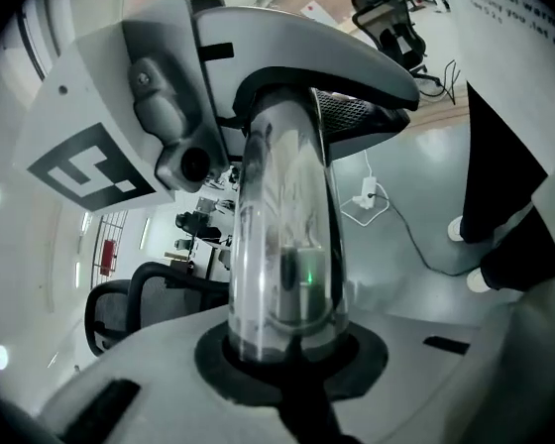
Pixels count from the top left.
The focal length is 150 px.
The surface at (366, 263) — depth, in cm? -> 84.7cm
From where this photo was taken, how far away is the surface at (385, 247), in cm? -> 78.0cm
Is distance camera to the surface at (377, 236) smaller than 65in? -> Yes
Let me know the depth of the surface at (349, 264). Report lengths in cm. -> 94.0cm
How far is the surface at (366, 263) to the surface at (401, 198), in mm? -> 471mm
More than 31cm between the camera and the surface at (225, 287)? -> Yes
